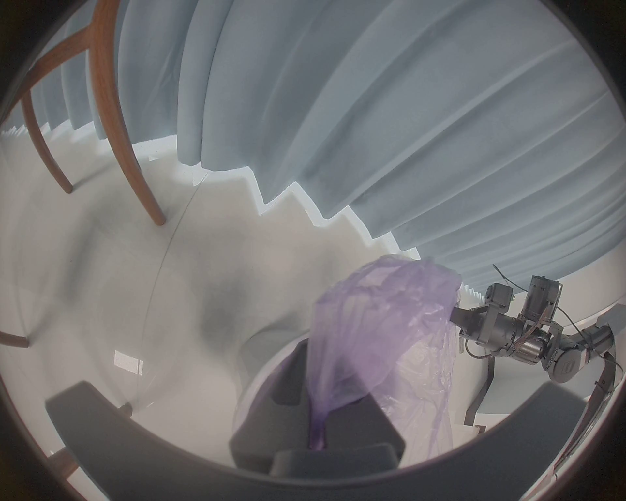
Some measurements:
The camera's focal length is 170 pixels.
Question: Which is nearest the camera out of the spot at pixel (179, 190) and the spot at pixel (329, 260)?
Answer: That's the spot at pixel (179, 190).

Question: The spot at pixel (299, 280) vs the spot at pixel (368, 135): is the first one nearer the camera? Answer yes or no.
Answer: no

Question: What distance separates the spot at pixel (343, 215) from the camera? I need it in cm.
Answer: Estimated at 61.7 centimeters.

